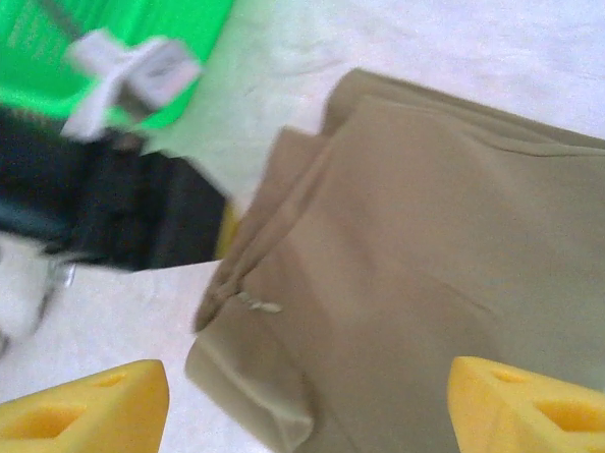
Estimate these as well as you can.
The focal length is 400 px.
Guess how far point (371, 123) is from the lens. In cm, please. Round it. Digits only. 28
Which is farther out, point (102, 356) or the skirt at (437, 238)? point (102, 356)
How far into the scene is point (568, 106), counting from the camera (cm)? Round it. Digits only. 22
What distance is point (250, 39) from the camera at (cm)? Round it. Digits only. 36
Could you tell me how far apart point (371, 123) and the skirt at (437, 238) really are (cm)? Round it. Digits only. 10
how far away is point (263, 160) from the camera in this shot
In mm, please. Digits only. 317
